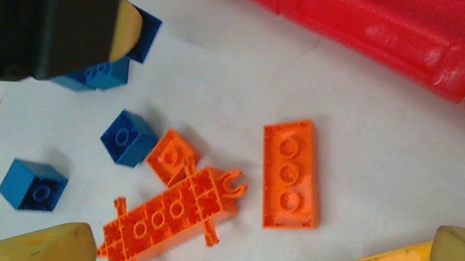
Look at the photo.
Q: Quick check: width of the orange brick located at (290,202)?
A: 3.2 cm
Q: real length of the orange brick located at (290,202)?
A: 6.4 cm
Q: Could you estimate how far the orange brick located at (290,202) is from the camera?
A: 20.3 cm
